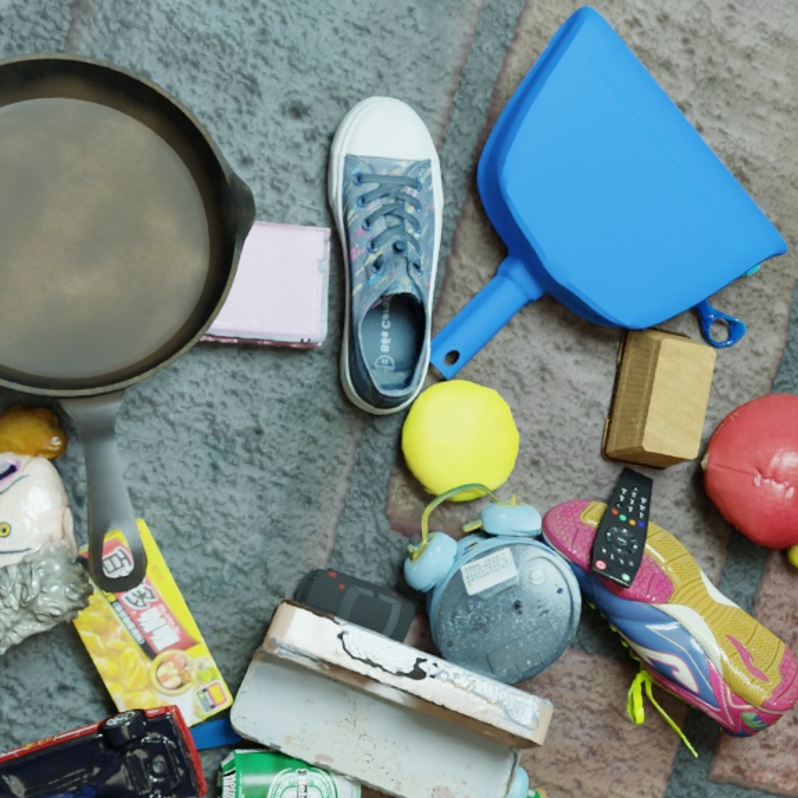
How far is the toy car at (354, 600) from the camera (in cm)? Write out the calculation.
Edge pixels: (301, 582), (413, 621)
Real span ~ 9.0 cm
Span in the image = sqrt((413 - 301)**2 + (621 - 582)**2) = 119 px
Focal length ~ 1270 px
Distance = focal length * real span / span in the image = 1270 * 9.0 / 119 = 96.1 cm
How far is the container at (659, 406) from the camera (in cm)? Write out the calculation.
Edge pixels: (672, 333), (649, 467)
Real span ~ 10.8 cm
Span in the image = sqrt((672 - 649)**2 + (467 - 333)**2) = 136 px
Distance = focal length * real span / span in the image = 1270 * 10.8 / 136 = 100.9 cm
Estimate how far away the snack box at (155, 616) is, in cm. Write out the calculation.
Edge pixels: (137, 520), (228, 708)
Real span ~ 15.2 cm
Span in the image = sqrt((228 - 137)**2 + (708 - 520)**2) = 209 px
Distance = focal length * real span / span in the image = 1270 * 15.2 / 209 = 92.4 cm
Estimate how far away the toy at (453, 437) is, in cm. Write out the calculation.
Edge pixels: (400, 437), (520, 437)
Real span ~ 9.1 cm
Span in the image = 520 - 400 = 120 px
Distance = focal length * real span / span in the image = 1270 * 9.1 / 120 = 96.3 cm
